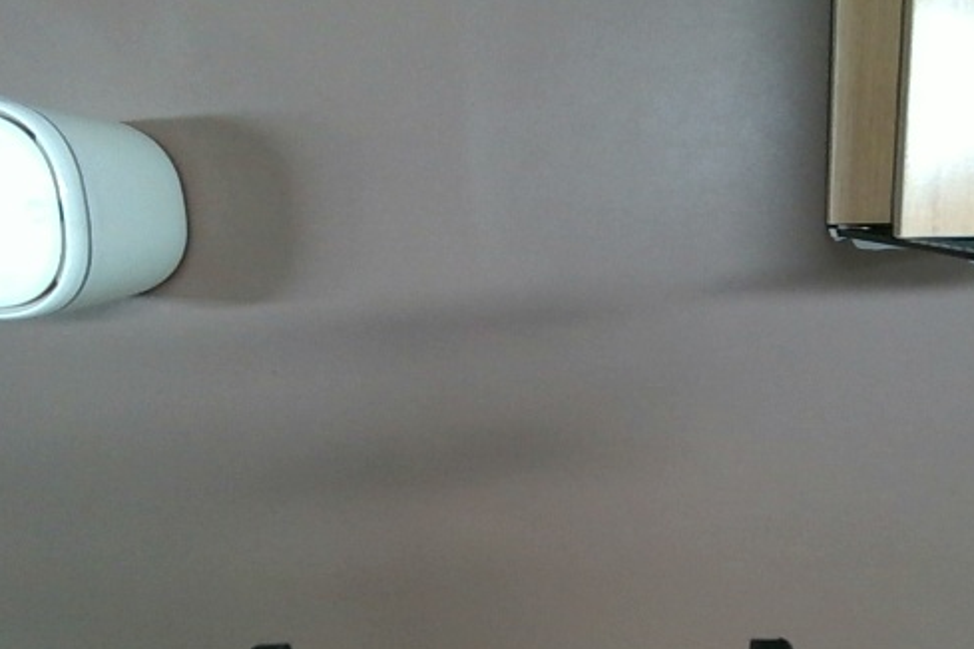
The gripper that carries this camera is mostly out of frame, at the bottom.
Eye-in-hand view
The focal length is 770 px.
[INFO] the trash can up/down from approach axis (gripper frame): up 0.110 m
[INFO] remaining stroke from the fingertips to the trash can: 0.302 m
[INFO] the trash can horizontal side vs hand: left
